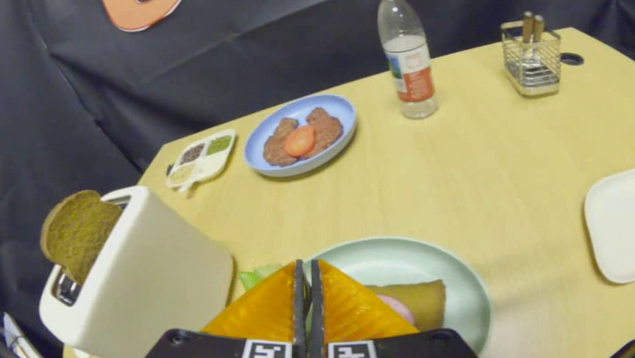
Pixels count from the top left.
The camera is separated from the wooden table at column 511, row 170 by 11.3 in.
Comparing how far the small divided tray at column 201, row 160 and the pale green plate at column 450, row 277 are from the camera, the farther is the small divided tray.
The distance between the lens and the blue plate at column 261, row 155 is 19.8 in.
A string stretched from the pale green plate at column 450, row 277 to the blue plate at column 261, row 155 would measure 15.1 in.
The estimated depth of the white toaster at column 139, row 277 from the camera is 7.9 in.
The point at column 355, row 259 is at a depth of 11.1 in.
